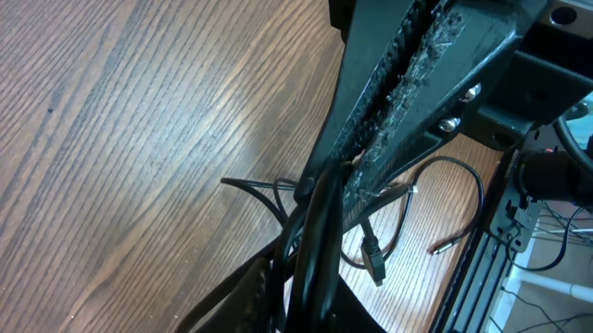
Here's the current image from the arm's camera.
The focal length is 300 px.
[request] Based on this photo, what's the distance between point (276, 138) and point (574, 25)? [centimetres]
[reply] Roughly 26.6 centimetres
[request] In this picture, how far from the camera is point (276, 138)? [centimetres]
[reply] Roughly 33.2 centimetres
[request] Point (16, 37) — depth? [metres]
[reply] Roughly 0.267 metres
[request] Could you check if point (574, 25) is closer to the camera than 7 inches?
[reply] Yes
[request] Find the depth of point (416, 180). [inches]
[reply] Roughly 15.0 inches
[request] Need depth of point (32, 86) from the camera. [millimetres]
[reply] Roughly 268 millimetres
